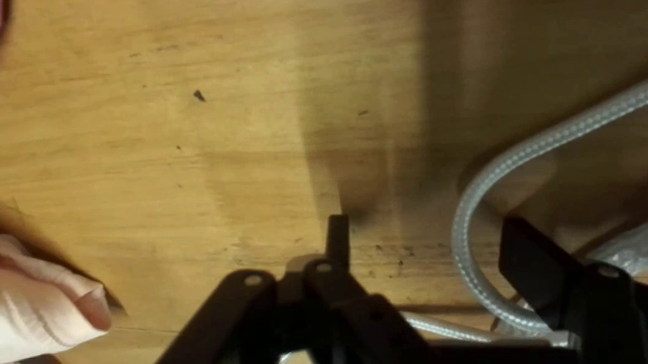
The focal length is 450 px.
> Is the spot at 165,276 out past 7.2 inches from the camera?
yes
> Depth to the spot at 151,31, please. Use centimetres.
The spot at 151,31 sits about 15.7 centimetres away.
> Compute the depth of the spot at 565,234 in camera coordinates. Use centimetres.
Maybe 15.7 centimetres.
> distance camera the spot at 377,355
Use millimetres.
Roughly 83 millimetres.
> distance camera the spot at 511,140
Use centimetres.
14.3 centimetres.
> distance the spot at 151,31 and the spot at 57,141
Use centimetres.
My estimate is 8.1 centimetres.
